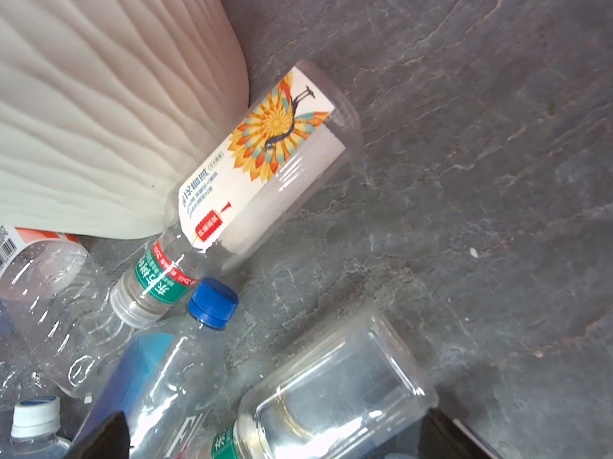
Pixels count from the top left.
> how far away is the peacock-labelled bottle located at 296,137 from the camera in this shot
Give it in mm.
184 mm
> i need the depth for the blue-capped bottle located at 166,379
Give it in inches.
7.7 in
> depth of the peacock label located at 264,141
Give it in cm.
18.9 cm
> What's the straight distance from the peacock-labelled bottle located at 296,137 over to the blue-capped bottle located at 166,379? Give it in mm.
156 mm
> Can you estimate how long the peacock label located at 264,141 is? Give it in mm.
115 mm
